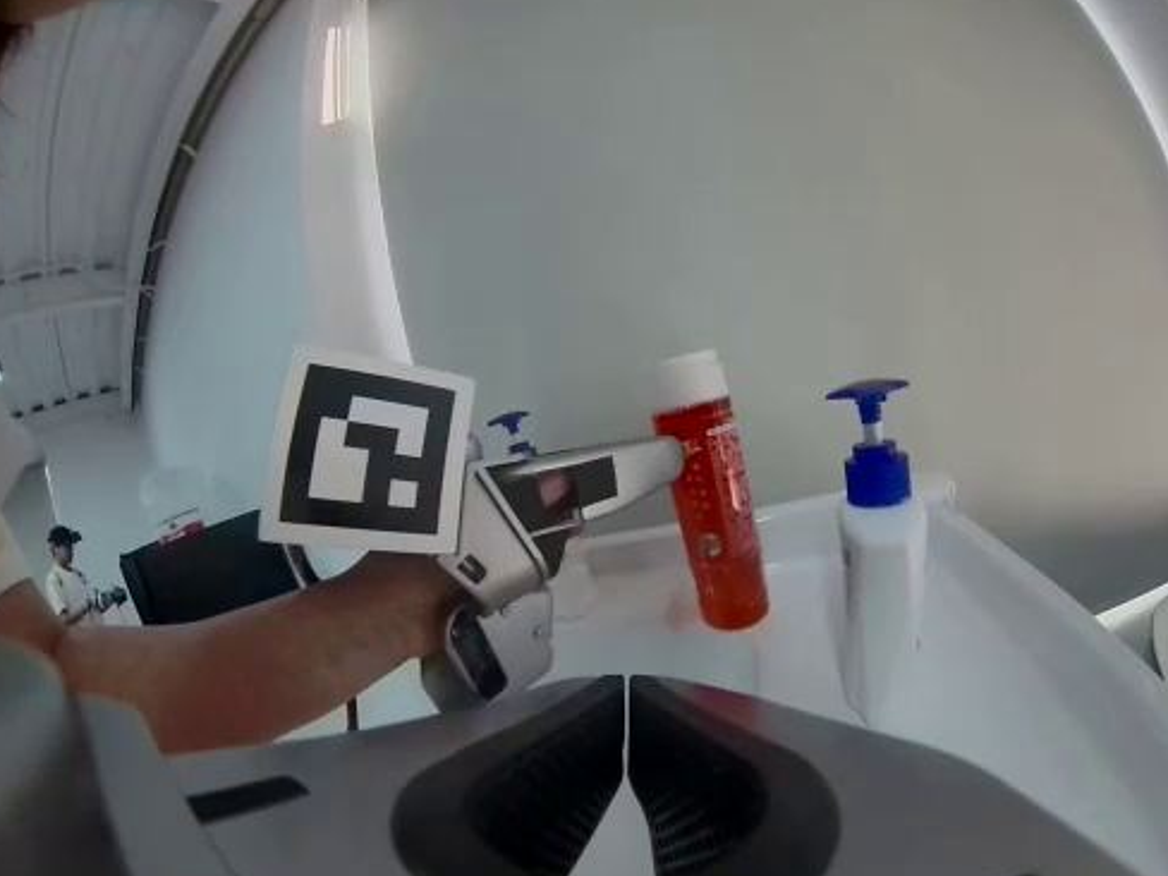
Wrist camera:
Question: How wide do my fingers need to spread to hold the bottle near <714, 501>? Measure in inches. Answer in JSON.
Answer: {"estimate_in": 2.1}

